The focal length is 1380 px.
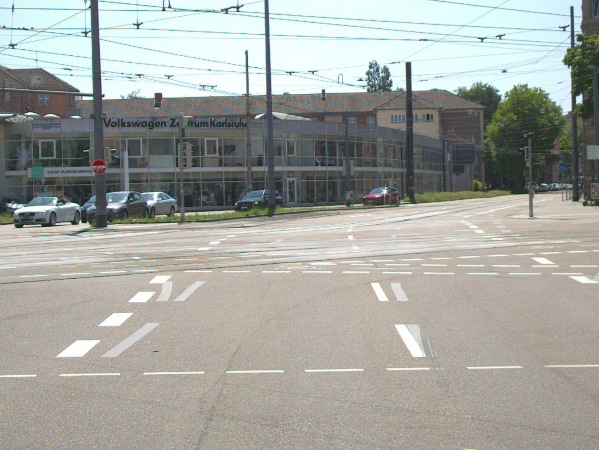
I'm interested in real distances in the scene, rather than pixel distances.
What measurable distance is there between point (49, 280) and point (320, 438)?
14.3 meters

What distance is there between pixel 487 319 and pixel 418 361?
429 centimetres

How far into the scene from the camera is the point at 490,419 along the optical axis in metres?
9.43

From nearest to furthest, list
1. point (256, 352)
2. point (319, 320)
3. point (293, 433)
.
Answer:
point (293, 433) < point (256, 352) < point (319, 320)

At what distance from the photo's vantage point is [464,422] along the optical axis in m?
9.36

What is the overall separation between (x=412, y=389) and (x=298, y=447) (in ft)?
8.94

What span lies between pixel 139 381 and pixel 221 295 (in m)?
8.16

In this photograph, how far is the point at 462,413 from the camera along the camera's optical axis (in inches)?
380

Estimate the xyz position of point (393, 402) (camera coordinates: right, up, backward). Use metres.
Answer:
(0.70, -1.31, -10.30)

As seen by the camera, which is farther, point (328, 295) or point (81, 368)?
point (328, 295)

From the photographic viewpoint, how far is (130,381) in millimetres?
11441

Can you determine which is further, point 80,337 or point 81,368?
point 80,337

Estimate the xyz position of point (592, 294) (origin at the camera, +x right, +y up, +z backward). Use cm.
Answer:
(421, -99, -1993)

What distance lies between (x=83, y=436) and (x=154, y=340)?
5.82m

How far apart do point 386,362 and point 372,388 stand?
1.73m

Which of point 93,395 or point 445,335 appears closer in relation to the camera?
point 93,395

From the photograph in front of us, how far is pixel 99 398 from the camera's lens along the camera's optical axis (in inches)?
407

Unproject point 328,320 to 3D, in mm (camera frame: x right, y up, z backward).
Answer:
(341, -1120, -16428)

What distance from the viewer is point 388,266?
25.5m

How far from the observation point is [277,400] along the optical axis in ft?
34.2

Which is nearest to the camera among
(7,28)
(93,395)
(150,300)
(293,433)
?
(293,433)

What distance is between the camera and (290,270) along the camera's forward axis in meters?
24.2

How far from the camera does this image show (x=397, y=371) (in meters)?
12.0
